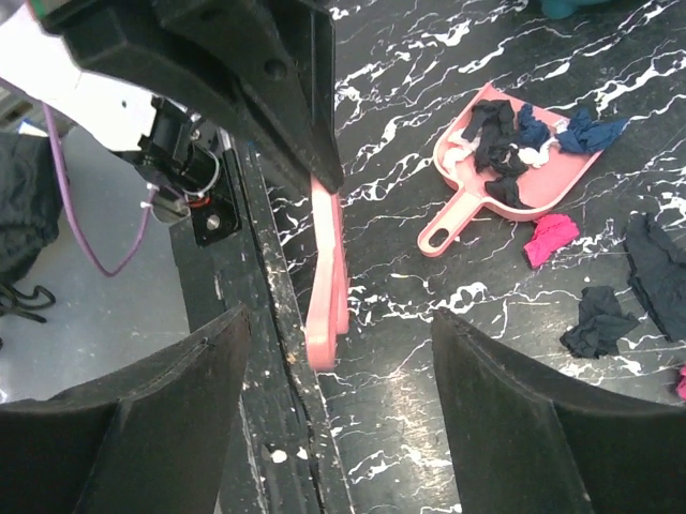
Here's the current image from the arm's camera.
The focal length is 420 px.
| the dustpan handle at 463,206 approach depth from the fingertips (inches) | 9.0 |
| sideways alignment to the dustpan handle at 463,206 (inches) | right 4.7 |
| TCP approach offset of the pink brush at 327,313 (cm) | 0.6 |
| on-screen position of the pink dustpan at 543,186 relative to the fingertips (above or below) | above |
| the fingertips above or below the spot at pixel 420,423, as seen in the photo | above |
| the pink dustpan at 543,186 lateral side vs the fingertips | right |
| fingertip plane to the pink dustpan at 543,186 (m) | 0.242 |
